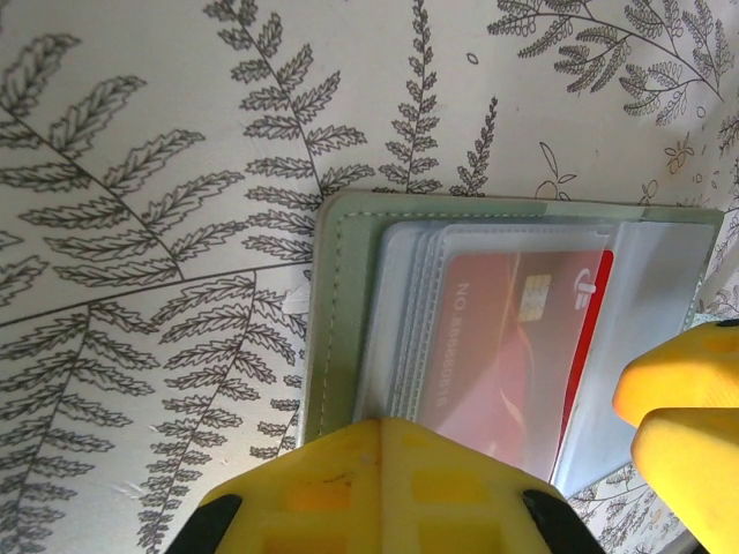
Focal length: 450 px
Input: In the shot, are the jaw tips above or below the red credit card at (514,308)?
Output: In the shot, the jaw tips are below the red credit card at (514,308).
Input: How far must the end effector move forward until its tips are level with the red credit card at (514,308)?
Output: That'd be 22 millimeters.
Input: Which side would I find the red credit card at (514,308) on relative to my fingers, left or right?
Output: Right, as far as I can tell.
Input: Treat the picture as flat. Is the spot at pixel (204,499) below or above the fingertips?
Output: In the picture, the spot at pixel (204,499) is below the fingertips.
